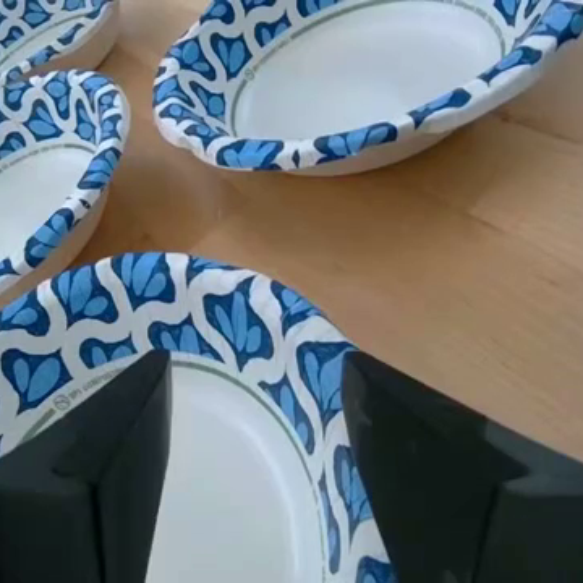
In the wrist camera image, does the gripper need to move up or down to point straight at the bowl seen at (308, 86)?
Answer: Up.
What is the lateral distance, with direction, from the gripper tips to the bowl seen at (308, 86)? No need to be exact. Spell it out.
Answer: Right: four centimetres.
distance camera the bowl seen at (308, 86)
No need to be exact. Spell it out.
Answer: Twenty-eight centimetres.
